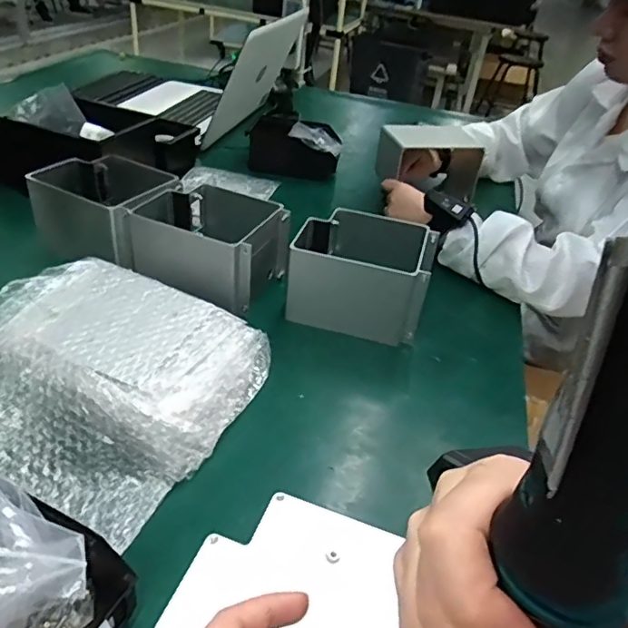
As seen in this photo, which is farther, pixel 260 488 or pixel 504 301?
pixel 504 301

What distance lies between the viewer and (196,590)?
302 millimetres

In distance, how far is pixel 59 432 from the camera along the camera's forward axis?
46.3 centimetres

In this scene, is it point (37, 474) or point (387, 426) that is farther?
point (387, 426)

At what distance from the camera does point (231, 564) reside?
31.6 centimetres

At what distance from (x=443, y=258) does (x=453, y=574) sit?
27.49 inches

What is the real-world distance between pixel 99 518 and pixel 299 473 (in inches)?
6.73

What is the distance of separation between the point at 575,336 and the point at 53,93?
90.5 cm

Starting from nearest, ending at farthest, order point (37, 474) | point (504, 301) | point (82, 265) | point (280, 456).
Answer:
point (37, 474) → point (280, 456) → point (82, 265) → point (504, 301)

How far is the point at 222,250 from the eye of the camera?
2.049 feet

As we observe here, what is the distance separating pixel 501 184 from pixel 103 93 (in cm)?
105.6

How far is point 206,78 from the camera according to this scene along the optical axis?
147.7 cm

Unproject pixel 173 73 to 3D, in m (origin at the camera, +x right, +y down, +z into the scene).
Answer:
(-0.389, -0.669, 1.526)

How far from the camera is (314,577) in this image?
12.40 inches

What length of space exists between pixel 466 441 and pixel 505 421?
0.06 metres

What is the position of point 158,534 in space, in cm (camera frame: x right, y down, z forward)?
(-12.4, 17.7, 44.0)

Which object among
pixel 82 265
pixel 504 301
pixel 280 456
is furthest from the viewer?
pixel 504 301

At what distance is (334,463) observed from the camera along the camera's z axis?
1.678 feet

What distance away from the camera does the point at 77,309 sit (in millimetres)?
537

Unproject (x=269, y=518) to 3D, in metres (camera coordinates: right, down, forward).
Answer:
(-0.027, 0.126, 0.340)

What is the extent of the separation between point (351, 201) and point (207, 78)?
0.69 m

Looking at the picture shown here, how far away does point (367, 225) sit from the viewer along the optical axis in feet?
2.36

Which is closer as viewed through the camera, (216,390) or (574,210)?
(216,390)
